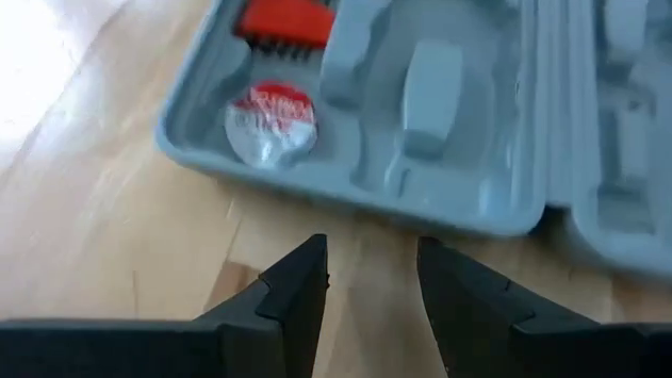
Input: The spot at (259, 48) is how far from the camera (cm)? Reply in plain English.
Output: The depth is 14.1 cm.
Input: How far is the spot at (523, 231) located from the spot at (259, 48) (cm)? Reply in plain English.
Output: They're about 11.8 cm apart.
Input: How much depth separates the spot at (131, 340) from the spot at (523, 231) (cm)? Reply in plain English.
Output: 6.3 cm behind.
